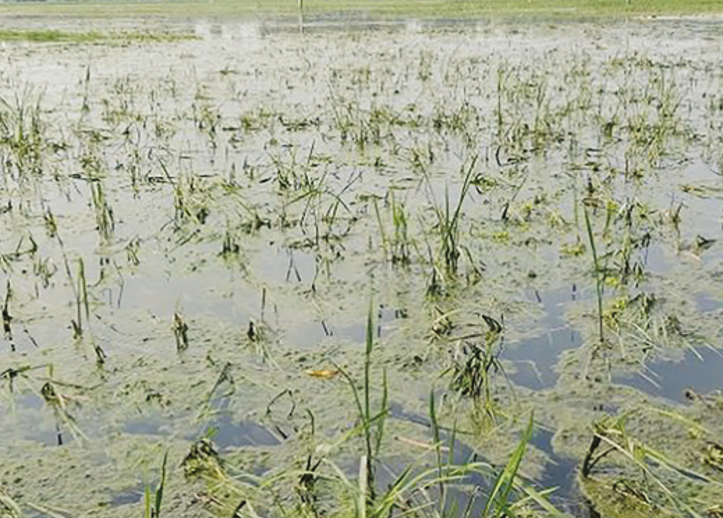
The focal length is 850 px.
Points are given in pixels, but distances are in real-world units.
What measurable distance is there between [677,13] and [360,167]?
3796 cm

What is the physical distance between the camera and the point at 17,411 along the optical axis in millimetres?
3045

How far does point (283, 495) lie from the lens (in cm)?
248

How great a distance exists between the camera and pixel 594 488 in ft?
8.13

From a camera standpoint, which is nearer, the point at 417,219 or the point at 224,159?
the point at 417,219

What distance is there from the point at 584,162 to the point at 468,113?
7.85ft

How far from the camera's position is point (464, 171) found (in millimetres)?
6284

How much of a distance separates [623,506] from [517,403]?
2.24ft

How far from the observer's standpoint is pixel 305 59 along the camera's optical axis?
16.8 metres

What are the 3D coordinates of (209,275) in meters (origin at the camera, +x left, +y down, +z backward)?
(0.79, 0.08, -4.42)

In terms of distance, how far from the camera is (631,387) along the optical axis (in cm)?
311

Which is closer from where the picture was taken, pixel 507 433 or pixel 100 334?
pixel 507 433

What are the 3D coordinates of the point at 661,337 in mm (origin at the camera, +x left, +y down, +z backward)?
(-1223, 322, -3501)

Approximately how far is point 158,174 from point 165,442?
4.11 metres

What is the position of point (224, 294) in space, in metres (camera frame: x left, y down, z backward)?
(0.66, 0.17, -4.14)

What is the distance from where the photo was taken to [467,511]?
2171 mm

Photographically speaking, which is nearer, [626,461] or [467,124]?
[626,461]

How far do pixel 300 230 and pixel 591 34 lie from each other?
2032cm

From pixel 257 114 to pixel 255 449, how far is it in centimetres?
703

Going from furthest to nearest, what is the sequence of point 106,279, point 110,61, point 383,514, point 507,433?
point 110,61, point 106,279, point 507,433, point 383,514

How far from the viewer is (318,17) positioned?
146 ft

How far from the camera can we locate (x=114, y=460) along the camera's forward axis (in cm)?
270

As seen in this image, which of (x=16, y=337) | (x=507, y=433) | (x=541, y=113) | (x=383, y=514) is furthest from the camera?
(x=541, y=113)
